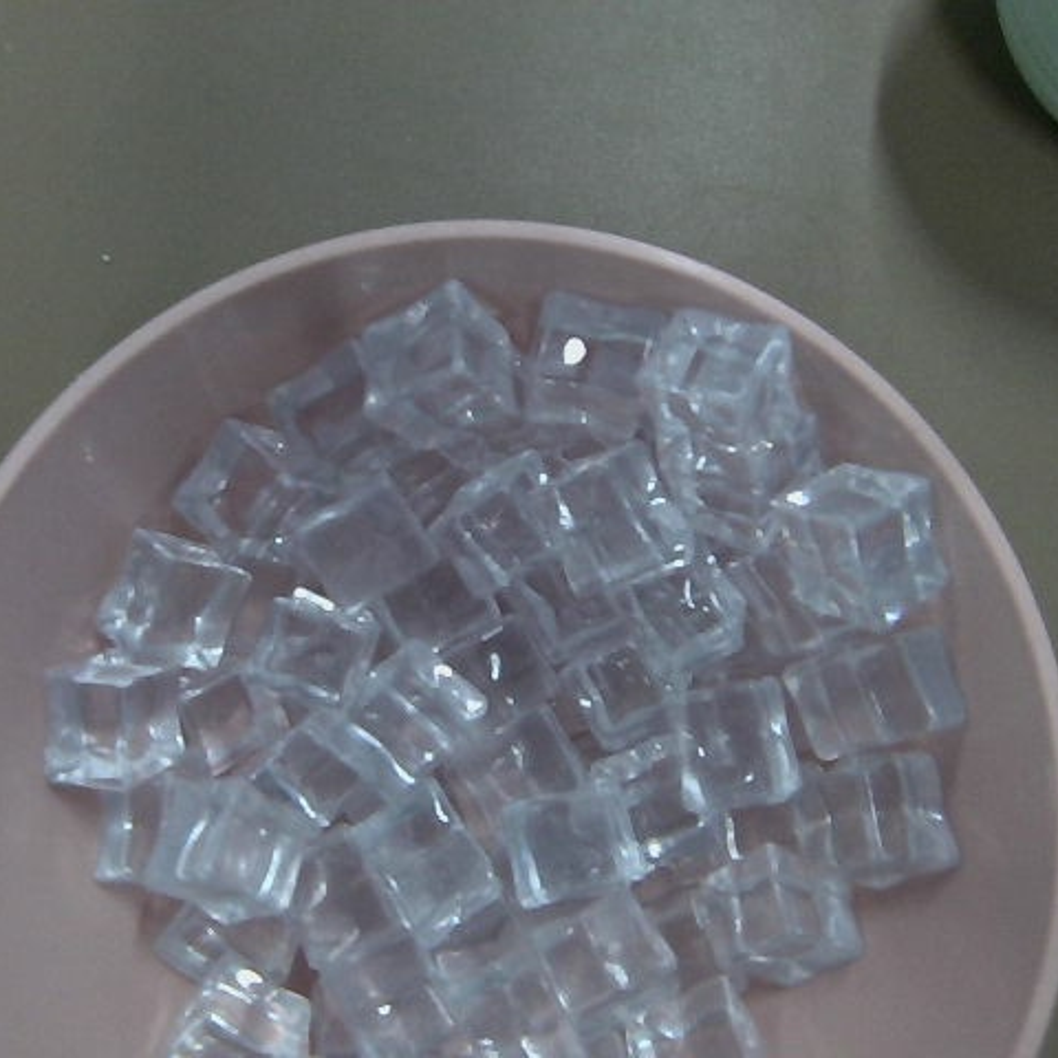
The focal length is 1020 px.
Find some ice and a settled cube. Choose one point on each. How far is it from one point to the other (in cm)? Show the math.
Ice: pixel (569, 843), depth ≈ 20.1 cm
Settled cube: pixel (173, 605), depth ≈ 21.4 cm
Gap in the image plane ≈ 9.4 cm
Depth gap = 21.4 − 20.1 = 1.3 cm
Distance = √(gap in the image plane² + depth gap²) = √(9.4² + 1.3²) = 9.5 cm
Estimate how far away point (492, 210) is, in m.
0.282
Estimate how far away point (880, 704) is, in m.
0.199
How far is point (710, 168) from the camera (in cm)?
28.4
